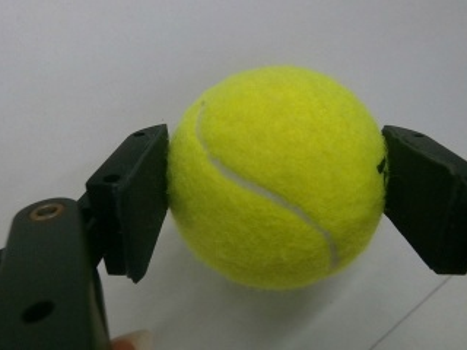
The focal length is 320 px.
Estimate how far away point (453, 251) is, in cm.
7.7
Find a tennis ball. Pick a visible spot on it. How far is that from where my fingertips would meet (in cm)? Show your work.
Where the fingertips would meet: at (267, 161), depth ≈ 10.8 cm
Tennis ball: at (276, 175), depth ≈ 6.3 cm
Ahead = object depth - fingertip depth = 6.3 - 10.8 = -4.5 cm
Right of the fingertips ≈ 0.0 cm
Down from the fingertips ≈ 0.5 cm
Total distance = sqrt(ahead^2 + right^2 + down^2) = sqrt((-4.5)^2 + 0.0^2 + 0.5^2) = 4.5 cm
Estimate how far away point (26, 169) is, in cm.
13.5
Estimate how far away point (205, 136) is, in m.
0.070
